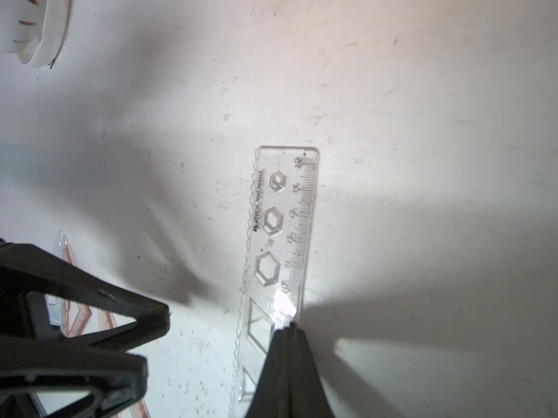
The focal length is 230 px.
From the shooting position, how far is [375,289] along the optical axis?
84mm

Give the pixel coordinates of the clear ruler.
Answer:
(281, 217)

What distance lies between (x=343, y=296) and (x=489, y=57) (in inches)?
3.34

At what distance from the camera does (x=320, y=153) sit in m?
0.093

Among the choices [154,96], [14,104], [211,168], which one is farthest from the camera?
[14,104]

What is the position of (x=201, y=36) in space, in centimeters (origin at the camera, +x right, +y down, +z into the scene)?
(-4.2, -8.7, 12.6)

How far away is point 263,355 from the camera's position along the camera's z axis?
111 mm

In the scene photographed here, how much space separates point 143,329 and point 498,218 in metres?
0.156

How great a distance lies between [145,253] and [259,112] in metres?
0.112

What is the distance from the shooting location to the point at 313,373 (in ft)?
0.227

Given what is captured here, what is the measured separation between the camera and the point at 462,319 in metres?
0.071

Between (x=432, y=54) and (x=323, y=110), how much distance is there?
0.038 metres

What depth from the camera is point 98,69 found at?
0.191 m

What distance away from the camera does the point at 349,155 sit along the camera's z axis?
0.285ft

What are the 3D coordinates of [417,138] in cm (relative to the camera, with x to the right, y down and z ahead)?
(4.5, -2.2, 7.5)

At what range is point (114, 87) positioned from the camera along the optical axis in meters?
0.176

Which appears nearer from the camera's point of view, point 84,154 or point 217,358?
point 217,358

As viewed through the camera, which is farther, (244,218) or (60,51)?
(60,51)
